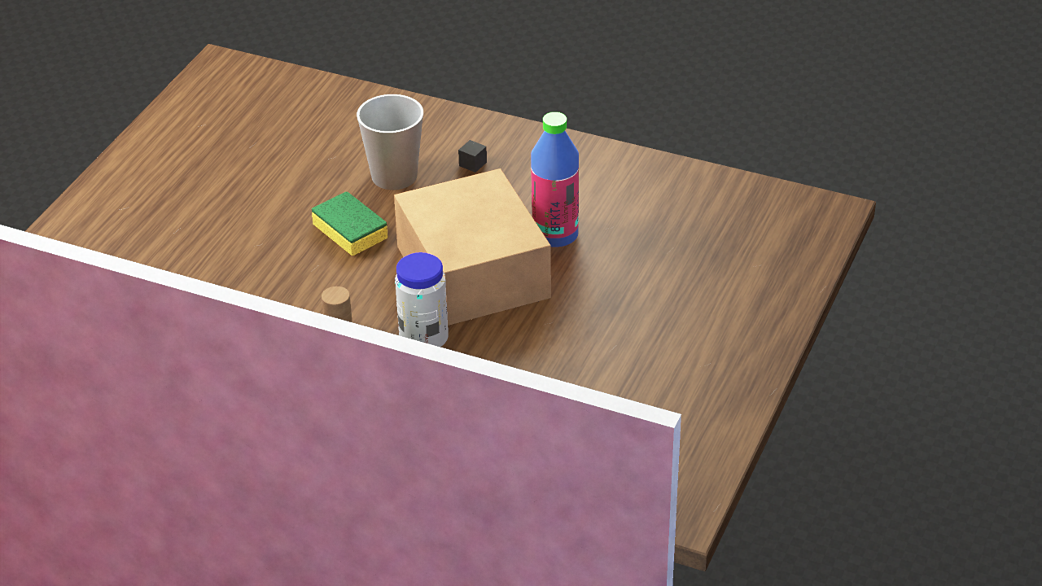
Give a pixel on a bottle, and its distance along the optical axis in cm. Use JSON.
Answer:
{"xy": [555, 182], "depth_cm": 262.4}

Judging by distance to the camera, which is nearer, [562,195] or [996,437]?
[562,195]

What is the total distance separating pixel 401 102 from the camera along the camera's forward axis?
278.4cm

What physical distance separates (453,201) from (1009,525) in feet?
3.849

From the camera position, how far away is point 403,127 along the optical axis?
2804 mm

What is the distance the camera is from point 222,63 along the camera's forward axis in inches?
119.58

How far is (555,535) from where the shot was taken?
2.087 metres

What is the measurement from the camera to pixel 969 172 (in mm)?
3957

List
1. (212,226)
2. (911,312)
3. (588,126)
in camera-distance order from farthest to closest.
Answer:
(588,126) > (911,312) > (212,226)

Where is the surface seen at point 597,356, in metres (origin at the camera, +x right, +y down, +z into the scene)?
(0.095, 0.080, 2.526)

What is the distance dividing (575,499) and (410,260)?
54.5cm

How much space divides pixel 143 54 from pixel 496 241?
6.455 feet

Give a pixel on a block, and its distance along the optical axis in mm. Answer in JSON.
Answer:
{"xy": [472, 155], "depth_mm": 2805}

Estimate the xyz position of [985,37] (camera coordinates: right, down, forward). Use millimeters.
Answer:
(989, -543, 4320)

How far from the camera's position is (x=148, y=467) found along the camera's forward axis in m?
2.302

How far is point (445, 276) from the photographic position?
252.1cm

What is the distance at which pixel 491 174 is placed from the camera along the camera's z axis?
2.670m

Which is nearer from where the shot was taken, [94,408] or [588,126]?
[94,408]

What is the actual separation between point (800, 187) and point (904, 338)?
2.909 ft
